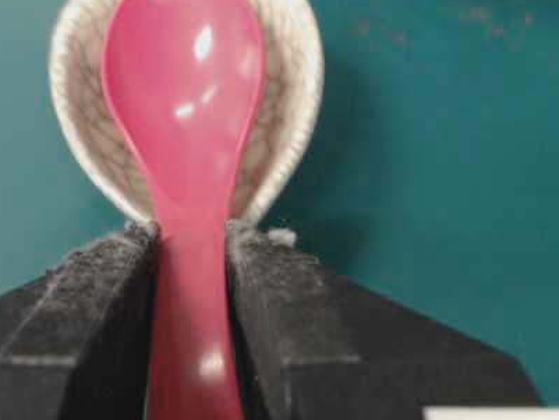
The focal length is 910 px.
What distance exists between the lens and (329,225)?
219 millimetres

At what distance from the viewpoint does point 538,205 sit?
0.729 feet

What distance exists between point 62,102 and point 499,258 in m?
0.11

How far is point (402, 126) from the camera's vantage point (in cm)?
23.7

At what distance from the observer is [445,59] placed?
0.25 m

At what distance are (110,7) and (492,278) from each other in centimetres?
11.4

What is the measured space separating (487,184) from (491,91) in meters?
0.03

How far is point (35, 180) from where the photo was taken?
227mm

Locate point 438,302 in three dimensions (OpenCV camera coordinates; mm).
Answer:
(36, 21, 207)

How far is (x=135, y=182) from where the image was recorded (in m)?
0.20

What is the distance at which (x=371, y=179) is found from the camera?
22.7 centimetres

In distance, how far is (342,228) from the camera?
218 millimetres

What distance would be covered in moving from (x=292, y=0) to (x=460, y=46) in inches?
2.20

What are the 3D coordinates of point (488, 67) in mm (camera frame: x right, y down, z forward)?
(56, -38, 249)

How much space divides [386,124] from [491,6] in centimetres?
5.5

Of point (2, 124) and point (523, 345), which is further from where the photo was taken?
point (2, 124)

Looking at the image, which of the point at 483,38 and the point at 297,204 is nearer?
the point at 297,204

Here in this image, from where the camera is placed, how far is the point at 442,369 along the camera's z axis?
3.55 inches

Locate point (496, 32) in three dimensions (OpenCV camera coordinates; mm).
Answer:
(60, -49, 256)

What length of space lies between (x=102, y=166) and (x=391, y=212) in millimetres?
70

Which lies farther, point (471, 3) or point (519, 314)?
point (471, 3)
